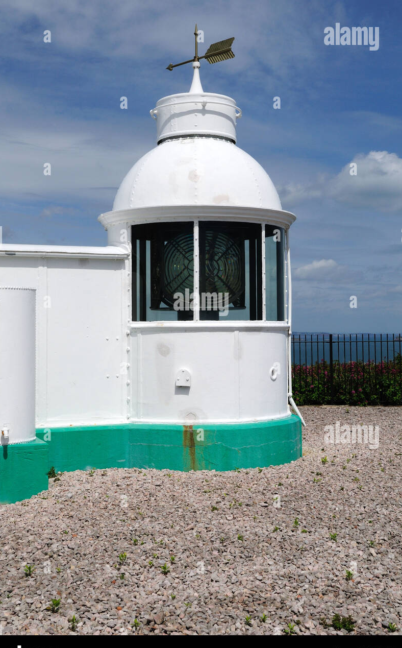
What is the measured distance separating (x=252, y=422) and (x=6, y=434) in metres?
3.16

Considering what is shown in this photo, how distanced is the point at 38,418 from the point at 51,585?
11.3 feet

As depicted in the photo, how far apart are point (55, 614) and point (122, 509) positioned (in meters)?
2.06

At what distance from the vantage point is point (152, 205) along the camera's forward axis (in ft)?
26.1

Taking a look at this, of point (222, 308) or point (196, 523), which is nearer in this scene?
point (196, 523)

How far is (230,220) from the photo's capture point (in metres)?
7.92

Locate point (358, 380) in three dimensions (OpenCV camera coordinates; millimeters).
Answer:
(4070, 1459, 15368)

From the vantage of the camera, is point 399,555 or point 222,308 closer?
point 399,555

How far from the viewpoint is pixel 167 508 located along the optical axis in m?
6.12

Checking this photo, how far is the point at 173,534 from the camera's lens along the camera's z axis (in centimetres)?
545

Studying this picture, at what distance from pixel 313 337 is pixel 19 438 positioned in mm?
11367

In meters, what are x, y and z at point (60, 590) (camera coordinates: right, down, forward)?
(-1.03, 1.94, 4.35)

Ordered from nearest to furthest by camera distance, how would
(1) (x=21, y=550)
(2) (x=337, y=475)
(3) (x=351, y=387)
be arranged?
(1) (x=21, y=550) < (2) (x=337, y=475) < (3) (x=351, y=387)

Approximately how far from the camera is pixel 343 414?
1360 centimetres

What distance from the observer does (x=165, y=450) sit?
765 cm

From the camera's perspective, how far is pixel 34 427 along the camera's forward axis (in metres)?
6.74

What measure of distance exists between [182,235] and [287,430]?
3.01 metres

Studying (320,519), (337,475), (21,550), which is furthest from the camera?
(337,475)

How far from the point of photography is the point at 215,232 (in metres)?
7.95

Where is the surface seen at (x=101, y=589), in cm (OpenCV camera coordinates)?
(-73, 194, 437)

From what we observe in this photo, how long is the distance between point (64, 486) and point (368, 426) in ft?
23.5

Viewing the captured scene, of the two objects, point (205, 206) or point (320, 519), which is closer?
point (320, 519)

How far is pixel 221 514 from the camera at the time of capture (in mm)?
5981
